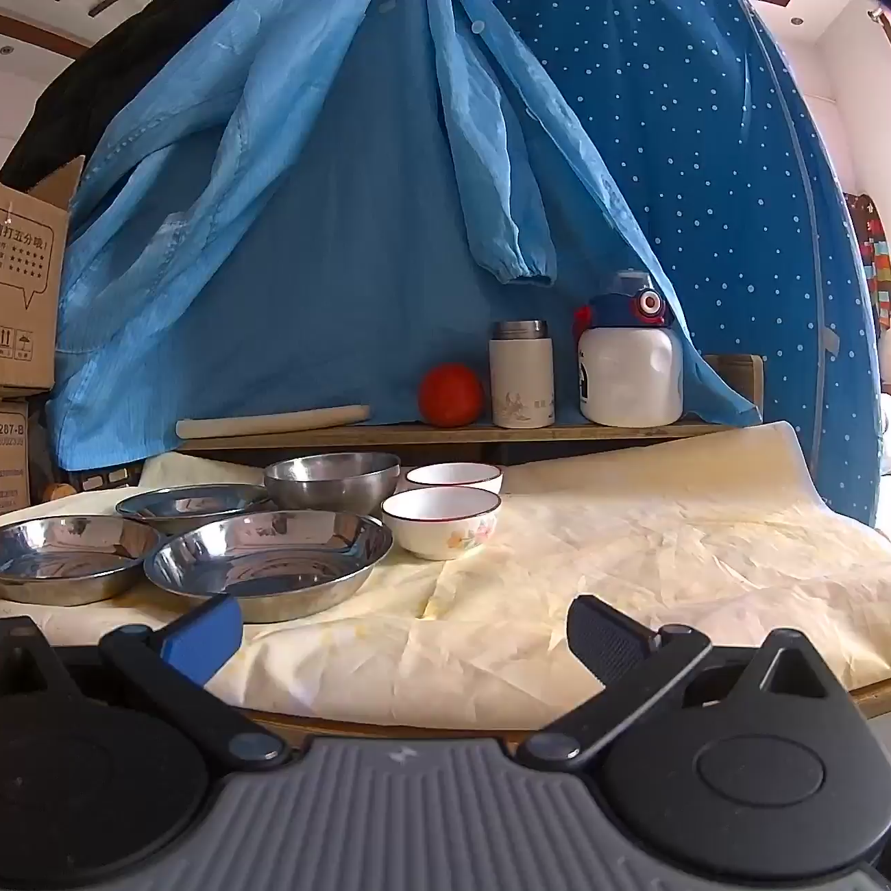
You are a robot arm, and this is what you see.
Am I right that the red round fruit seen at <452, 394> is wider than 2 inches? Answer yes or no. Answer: yes
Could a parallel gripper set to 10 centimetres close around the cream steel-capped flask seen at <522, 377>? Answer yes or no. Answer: yes
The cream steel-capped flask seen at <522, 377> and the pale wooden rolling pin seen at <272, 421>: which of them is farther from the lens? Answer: pale wooden rolling pin
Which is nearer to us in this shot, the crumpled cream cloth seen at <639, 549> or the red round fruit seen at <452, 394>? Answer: crumpled cream cloth
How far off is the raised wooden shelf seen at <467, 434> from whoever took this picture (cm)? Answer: 51.4
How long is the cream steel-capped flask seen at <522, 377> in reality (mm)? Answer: 108
